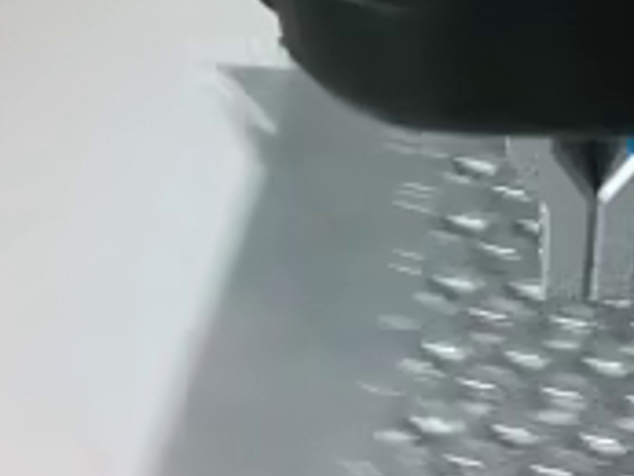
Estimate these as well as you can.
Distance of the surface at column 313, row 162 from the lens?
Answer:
~322 millimeters
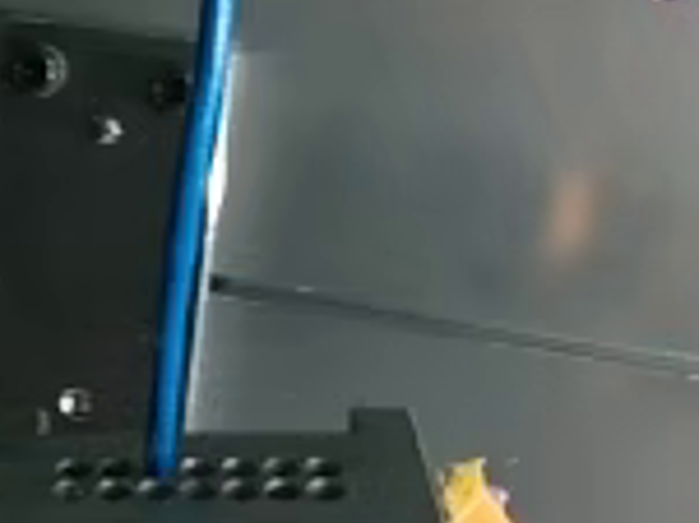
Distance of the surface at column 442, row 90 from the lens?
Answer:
~276 millimeters
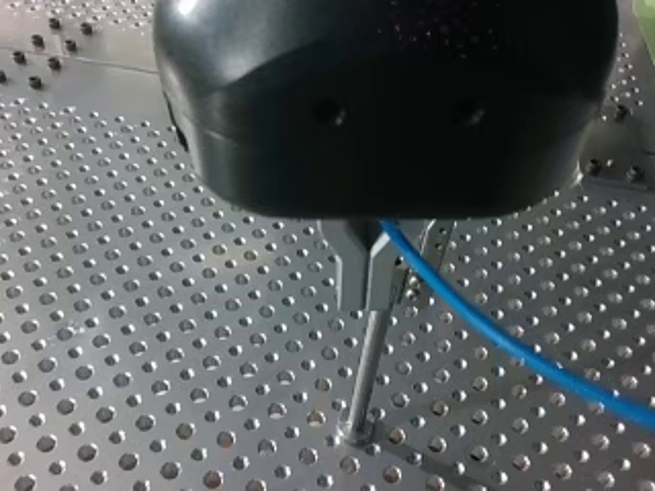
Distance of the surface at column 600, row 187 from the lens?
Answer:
~451 millimeters
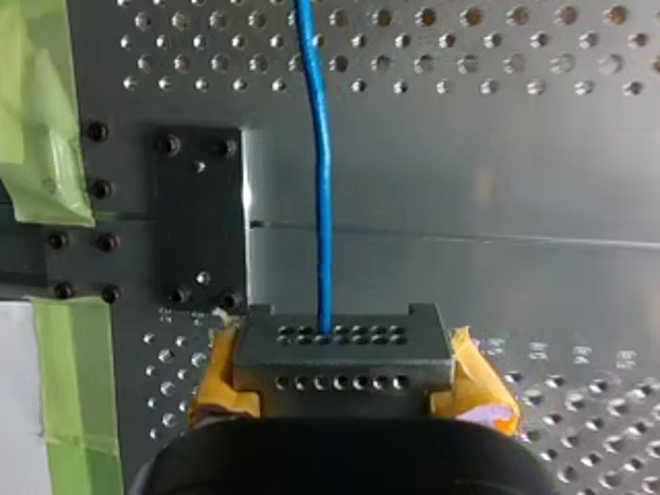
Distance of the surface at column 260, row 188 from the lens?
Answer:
~319 millimeters
